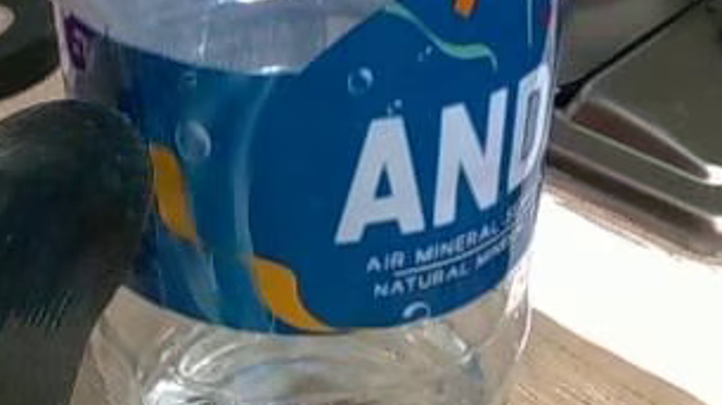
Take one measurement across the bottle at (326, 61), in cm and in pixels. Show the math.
Real span ≈ 5.8 cm
Opposite edges: (65, 61), (555, 61)
Span in pixels = 555 − 65 = 490 px
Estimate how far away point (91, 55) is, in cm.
10.9
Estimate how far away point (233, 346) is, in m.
0.12
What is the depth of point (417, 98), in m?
0.10
